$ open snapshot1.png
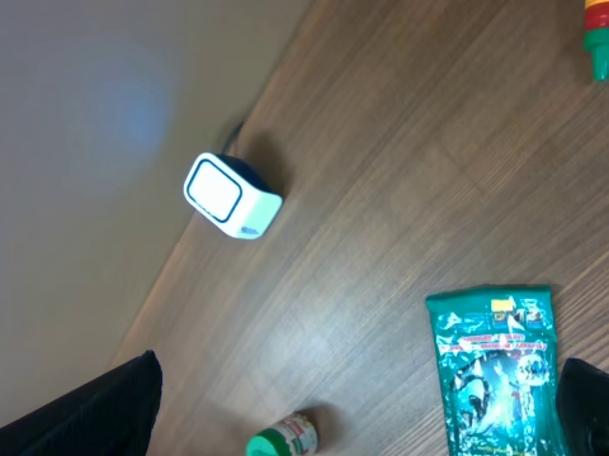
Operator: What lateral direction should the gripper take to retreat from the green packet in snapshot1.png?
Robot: left
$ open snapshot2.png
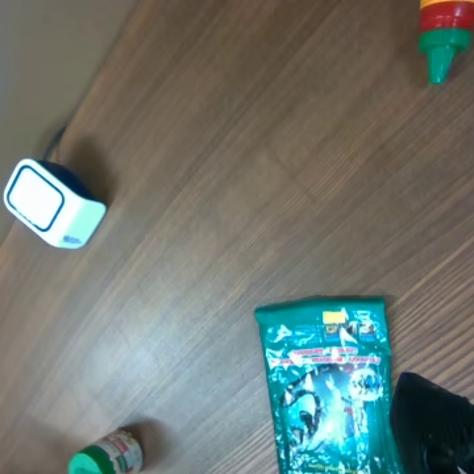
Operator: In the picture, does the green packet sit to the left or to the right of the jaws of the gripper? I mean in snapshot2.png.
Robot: right
